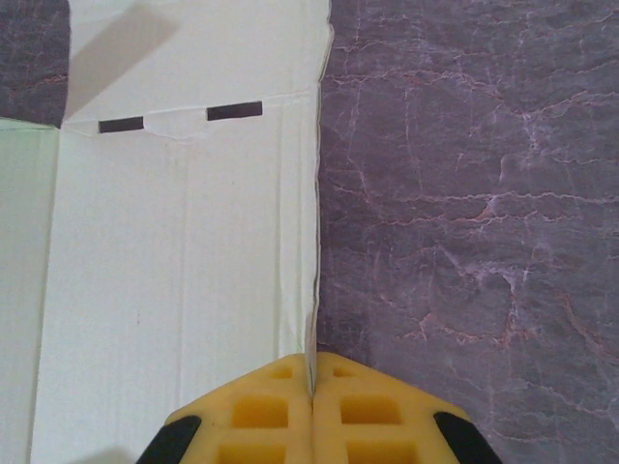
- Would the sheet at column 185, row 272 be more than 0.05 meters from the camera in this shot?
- Yes.
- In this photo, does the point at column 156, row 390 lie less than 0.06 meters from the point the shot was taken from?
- No.
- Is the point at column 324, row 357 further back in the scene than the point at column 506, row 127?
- No.
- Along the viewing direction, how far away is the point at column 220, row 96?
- 0.127 meters.
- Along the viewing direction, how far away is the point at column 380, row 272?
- 0.149 meters.
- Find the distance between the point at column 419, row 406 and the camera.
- 0.066 meters.
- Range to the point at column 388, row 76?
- 0.177 meters.
